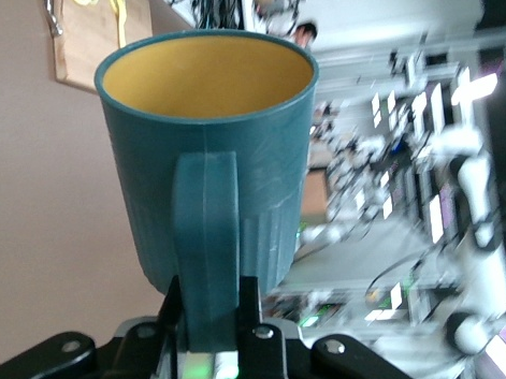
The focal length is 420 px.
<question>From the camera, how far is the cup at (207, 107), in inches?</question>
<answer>roughly 7.5 inches</answer>
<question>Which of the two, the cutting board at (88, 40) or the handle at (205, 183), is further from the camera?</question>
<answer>the cutting board</answer>
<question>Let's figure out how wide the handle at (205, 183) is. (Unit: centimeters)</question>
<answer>roughly 1.7 centimeters</answer>
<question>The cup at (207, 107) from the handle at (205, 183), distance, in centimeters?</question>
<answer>roughly 7.9 centimeters</answer>
